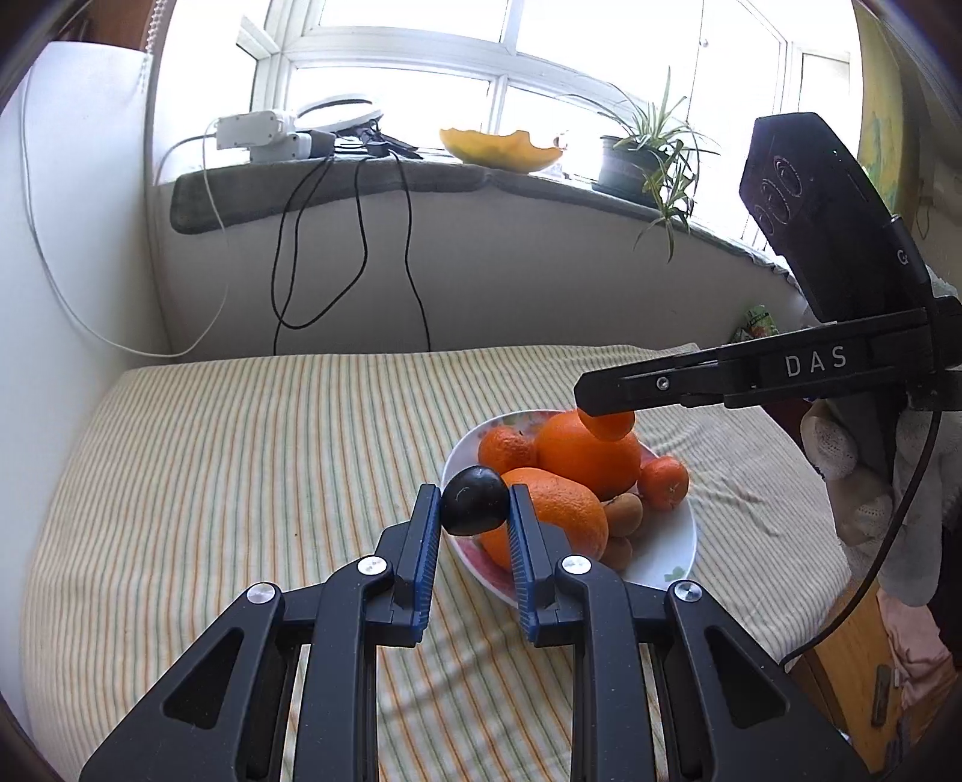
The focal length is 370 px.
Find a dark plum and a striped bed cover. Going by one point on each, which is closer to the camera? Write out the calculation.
Dark plum: at (474, 500), depth: about 11.1 cm
Striped bed cover: at (240, 481), depth: about 22.3 cm
Comparison: 11.1 < 22.3
Answer: dark plum
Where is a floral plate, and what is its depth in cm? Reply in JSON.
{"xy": [673, 559], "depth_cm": 19.4}
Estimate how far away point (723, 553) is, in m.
0.226
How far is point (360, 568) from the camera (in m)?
0.076
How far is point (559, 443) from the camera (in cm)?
23.0
